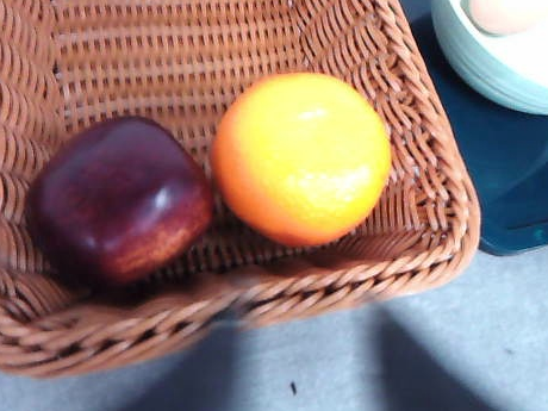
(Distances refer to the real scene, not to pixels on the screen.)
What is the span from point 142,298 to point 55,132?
9.4 cm

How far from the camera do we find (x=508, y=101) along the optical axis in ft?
0.960

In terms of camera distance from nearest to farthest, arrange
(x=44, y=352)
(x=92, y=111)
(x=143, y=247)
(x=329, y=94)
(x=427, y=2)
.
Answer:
(x=44, y=352), (x=143, y=247), (x=329, y=94), (x=92, y=111), (x=427, y=2)

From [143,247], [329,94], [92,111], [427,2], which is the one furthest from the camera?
[427,2]

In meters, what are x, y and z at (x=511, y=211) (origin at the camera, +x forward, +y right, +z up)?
(0.295, 0.133, -0.003)

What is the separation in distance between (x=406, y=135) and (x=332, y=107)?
46 millimetres

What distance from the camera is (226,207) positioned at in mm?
257

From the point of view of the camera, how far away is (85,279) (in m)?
0.200

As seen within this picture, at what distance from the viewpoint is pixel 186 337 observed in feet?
0.604

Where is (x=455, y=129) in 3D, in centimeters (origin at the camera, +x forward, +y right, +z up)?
(31.2, 10.7, 4.5)

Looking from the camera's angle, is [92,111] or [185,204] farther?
[92,111]

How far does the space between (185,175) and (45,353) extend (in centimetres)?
7.3

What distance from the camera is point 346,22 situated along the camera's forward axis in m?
0.277

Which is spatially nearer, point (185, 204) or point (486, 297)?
point (185, 204)

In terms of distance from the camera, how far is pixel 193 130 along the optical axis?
272mm

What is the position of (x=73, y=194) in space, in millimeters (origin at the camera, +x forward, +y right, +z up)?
(191, -68, 4)

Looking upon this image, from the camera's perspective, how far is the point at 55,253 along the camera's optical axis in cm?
19.7

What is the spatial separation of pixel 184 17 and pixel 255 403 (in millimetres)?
201

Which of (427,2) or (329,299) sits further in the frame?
(427,2)

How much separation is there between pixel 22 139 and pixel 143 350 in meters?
0.105

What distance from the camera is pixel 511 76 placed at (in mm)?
267

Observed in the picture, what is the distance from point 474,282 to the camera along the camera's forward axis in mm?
278

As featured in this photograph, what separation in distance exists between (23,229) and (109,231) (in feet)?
0.135
